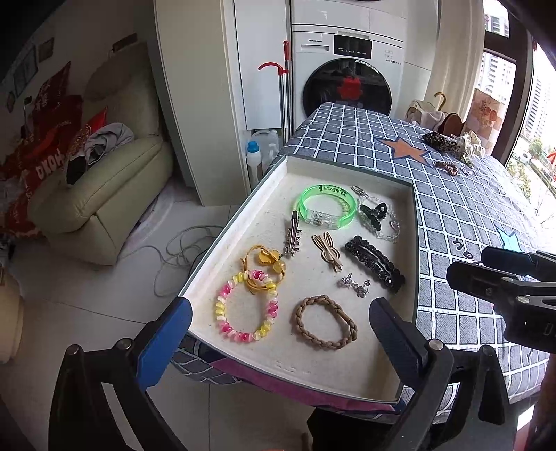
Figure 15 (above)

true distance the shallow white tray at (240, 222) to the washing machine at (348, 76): 103.7 centimetres
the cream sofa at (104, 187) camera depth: 55.2 centimetres
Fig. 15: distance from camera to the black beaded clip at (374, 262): 22.2 centimetres
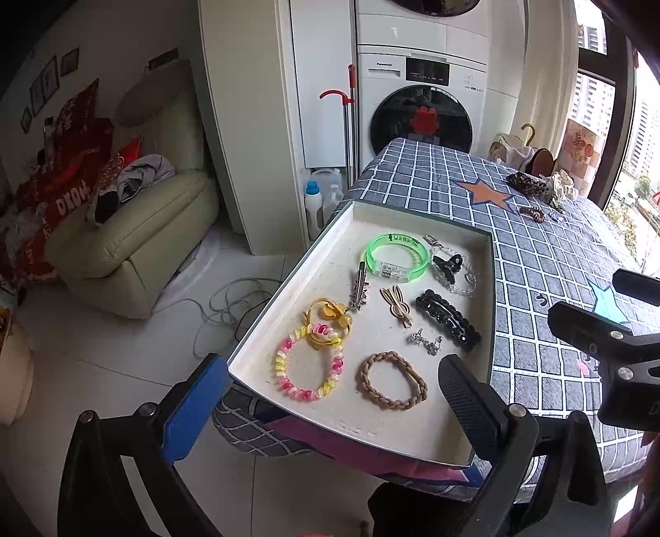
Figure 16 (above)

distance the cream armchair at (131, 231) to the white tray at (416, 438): 82.8 centimetres
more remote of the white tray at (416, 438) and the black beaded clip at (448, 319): The black beaded clip
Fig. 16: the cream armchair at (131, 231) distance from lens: 57.4 centimetres
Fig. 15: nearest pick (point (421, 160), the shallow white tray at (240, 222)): The shallow white tray at (240, 222)
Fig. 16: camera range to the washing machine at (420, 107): 86.6 centimetres
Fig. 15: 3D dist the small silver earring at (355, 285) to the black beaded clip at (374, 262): 3.6 centimetres
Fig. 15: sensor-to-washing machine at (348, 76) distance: 81.1 centimetres
